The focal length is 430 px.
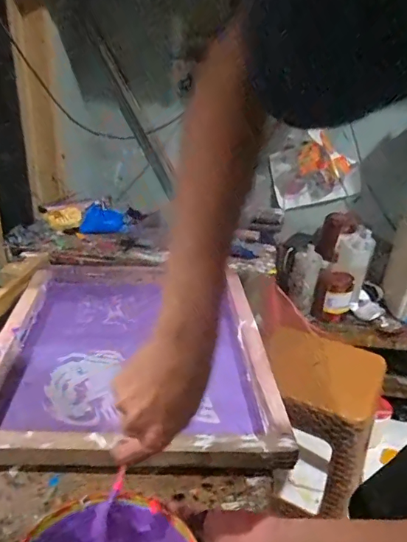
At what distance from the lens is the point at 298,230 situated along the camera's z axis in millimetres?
1589

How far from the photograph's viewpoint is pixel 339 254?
144.2 centimetres

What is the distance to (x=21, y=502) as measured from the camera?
1.548 feet

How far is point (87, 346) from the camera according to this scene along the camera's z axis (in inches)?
29.88

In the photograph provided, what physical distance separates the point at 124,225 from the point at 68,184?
12.19 inches

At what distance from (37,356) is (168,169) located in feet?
2.910

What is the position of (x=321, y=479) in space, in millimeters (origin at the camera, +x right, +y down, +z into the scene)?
(321, 572, 1173)

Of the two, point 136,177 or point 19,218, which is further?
point 136,177

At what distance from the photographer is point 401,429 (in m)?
1.439

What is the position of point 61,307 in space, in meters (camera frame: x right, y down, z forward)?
(-0.300, 0.077, 0.886)

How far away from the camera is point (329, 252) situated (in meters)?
1.447

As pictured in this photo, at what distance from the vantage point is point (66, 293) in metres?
0.924

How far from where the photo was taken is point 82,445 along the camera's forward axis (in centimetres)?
51.1

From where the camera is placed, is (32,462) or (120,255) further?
(120,255)

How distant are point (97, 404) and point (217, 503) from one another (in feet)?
0.737

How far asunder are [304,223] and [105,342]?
1010 millimetres

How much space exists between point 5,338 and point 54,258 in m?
0.366

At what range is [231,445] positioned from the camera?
0.541 metres

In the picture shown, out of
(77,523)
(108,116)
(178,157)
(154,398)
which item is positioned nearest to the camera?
(154,398)

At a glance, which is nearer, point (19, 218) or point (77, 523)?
point (77, 523)

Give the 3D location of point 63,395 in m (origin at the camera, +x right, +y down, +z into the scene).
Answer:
(-0.218, 0.192, 0.636)

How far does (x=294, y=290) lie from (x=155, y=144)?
0.614 meters

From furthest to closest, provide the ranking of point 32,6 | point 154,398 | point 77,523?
point 32,6
point 77,523
point 154,398
